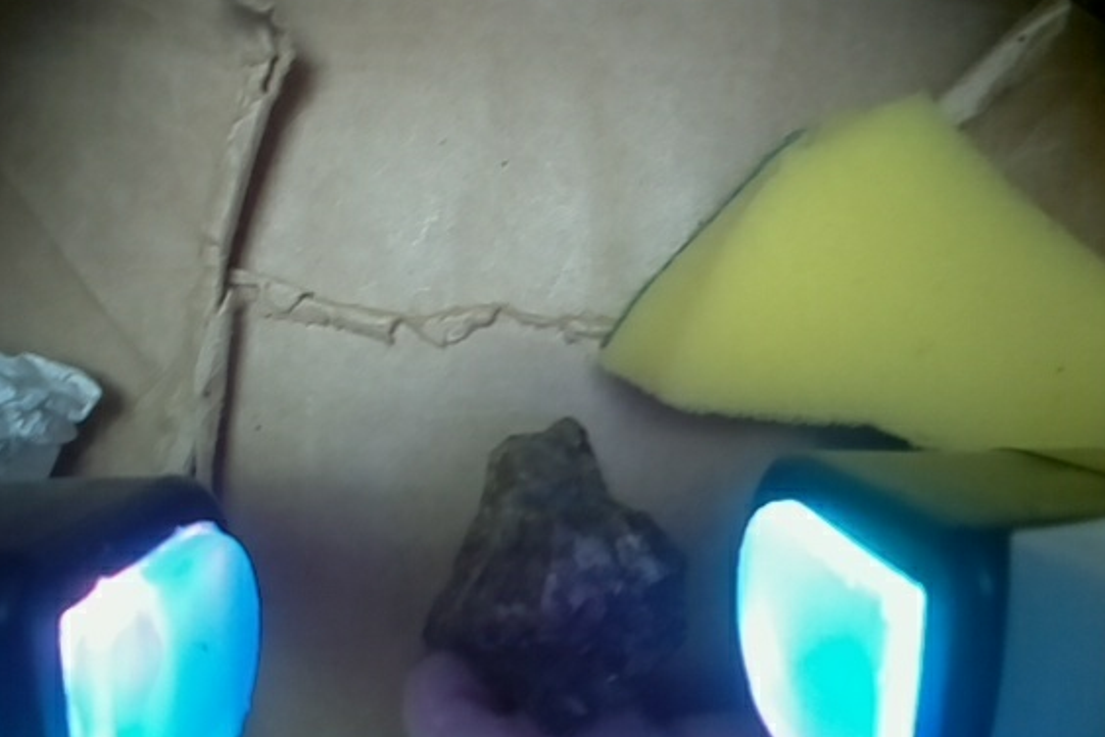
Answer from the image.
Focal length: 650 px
If x runs from the photo's left edge rightward, is the yellow sponge wedge at [878, 285]'s x minus the rock at [561, 606]'s x negative? Format: JSON
Answer:
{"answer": "no"}
If you crop this photo a little at a time from the top edge, which of the yellow sponge wedge at [878, 285] or the rock at [561, 606] gets cut off first? Format: JSON
Answer:
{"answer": "the yellow sponge wedge"}
From the camera's view, which side of the yellow sponge wedge at [878, 285] should I push, left or right, to slide it away from the rock at [561, 606]? Format: JSON
Answer:
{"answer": "left"}
